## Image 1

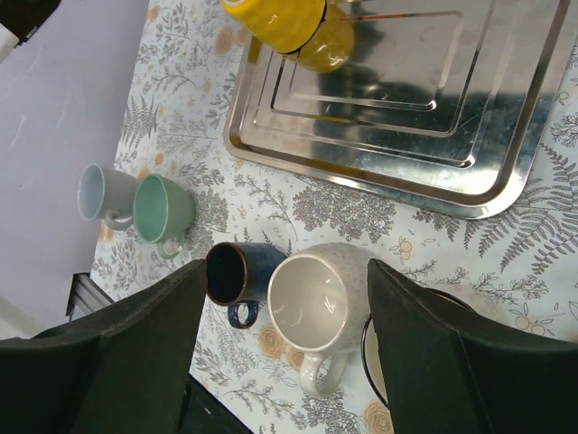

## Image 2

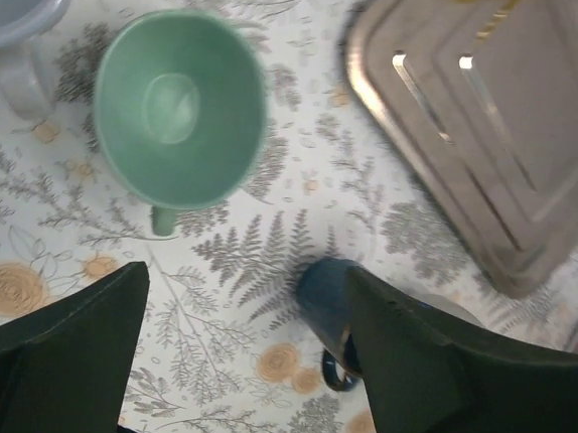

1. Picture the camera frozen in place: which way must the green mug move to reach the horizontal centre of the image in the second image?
Right.
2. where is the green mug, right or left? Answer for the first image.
Left.
